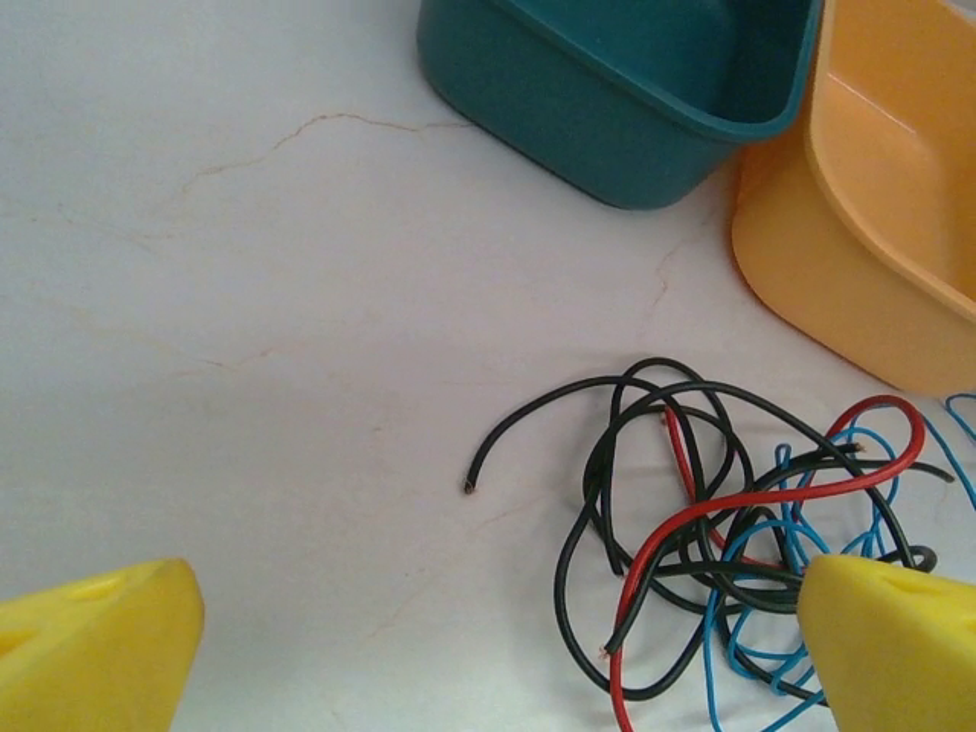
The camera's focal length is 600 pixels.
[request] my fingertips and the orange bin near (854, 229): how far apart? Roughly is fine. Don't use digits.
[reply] Twenty centimetres
